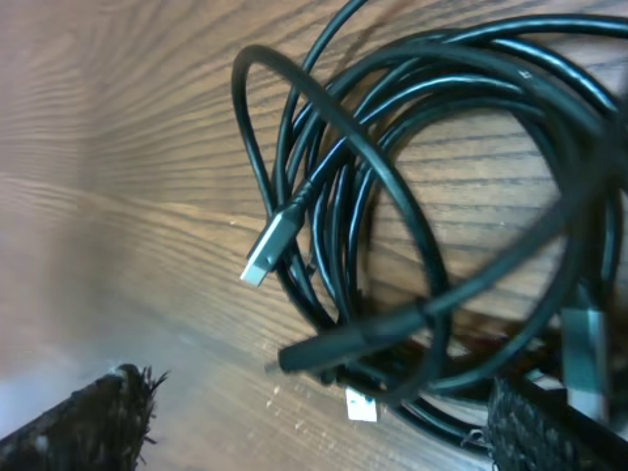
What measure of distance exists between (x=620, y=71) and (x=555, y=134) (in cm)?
2.5

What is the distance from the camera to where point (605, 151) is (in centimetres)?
9.5

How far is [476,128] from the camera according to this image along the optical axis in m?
0.14

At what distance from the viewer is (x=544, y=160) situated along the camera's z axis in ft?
0.41

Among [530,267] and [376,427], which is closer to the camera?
[530,267]

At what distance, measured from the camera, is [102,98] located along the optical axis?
30.9 cm

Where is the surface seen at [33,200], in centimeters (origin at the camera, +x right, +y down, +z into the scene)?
(-28.2, -3.5, 43.1)

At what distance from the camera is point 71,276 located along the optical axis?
1.257 ft

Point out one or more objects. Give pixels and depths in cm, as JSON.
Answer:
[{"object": "coil", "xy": [486, 223], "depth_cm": 13.9}]

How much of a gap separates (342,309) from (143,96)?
0.20 metres

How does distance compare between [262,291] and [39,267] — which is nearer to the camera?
[262,291]

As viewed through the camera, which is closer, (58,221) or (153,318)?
(153,318)

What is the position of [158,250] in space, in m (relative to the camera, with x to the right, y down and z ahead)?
(-0.101, 0.010, 0.279)

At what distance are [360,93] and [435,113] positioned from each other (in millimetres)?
36

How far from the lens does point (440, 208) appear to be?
14.9 centimetres

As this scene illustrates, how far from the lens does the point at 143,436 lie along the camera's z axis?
0.09m

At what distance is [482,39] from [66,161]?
1.167 feet

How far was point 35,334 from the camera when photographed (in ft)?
1.54
